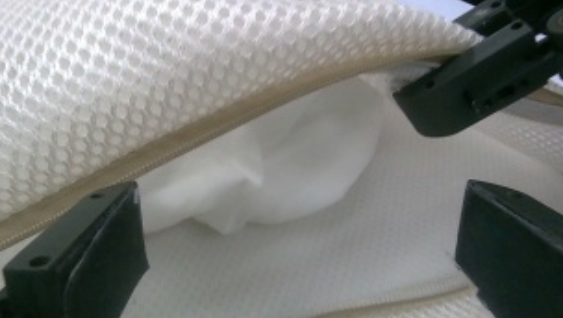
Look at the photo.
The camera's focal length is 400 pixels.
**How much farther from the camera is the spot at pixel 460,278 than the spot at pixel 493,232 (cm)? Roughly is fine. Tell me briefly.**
By about 9 cm.

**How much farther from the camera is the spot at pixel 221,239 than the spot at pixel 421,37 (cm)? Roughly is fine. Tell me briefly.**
By about 7 cm.

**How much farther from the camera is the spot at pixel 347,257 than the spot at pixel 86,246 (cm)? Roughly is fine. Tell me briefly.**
By about 11 cm.

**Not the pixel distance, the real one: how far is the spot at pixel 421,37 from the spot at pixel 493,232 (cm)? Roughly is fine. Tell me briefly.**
Estimated: 5 cm.

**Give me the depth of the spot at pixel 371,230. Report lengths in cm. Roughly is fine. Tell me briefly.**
Around 19 cm.

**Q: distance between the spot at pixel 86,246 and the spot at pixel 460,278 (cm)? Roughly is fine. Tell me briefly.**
approx 16 cm

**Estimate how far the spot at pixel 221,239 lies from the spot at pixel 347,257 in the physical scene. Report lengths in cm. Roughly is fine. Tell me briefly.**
6 cm or so.

